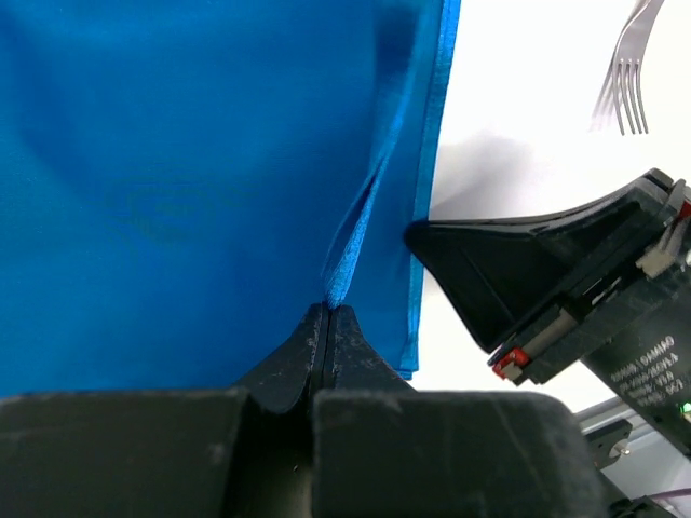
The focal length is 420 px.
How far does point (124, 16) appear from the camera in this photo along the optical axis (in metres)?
0.165

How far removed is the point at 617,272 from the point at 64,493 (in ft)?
0.594

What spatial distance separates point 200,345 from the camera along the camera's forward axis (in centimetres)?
24.3

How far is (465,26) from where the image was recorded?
0.675ft

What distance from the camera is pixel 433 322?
0.293 metres

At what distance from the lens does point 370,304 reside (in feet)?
0.872

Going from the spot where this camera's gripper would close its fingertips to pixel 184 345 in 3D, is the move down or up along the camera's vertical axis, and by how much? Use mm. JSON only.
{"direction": "down", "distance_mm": 30}

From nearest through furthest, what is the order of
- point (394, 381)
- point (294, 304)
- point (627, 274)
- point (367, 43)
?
1. point (394, 381)
2. point (627, 274)
3. point (367, 43)
4. point (294, 304)

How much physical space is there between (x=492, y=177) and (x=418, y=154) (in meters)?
0.057

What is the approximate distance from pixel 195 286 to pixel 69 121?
0.095 meters

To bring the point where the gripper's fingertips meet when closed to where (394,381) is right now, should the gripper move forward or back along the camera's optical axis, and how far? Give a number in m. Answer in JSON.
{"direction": "back", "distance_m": 0.070}

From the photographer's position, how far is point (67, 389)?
23.1 centimetres

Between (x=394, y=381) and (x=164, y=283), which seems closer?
(x=394, y=381)

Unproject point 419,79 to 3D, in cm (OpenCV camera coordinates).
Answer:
(3.5, -9.2, 20.8)

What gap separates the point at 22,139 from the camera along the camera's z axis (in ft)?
0.579

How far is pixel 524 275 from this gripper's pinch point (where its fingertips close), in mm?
98

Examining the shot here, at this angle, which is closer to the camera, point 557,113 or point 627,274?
point 627,274

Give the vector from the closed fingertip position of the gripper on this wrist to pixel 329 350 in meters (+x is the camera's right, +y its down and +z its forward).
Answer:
(0.001, 0.004, -0.051)

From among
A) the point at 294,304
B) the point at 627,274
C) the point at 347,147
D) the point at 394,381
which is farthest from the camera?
the point at 294,304

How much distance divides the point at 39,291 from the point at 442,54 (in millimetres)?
230

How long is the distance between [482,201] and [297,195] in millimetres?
117

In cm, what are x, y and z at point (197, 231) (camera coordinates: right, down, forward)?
(-7.7, -1.7, 21.5)

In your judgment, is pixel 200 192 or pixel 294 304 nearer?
pixel 200 192

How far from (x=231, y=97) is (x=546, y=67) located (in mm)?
174

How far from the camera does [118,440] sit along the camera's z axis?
0.102 feet

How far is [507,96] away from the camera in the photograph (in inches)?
9.17

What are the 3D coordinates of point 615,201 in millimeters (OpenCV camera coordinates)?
(99, -24, 155)
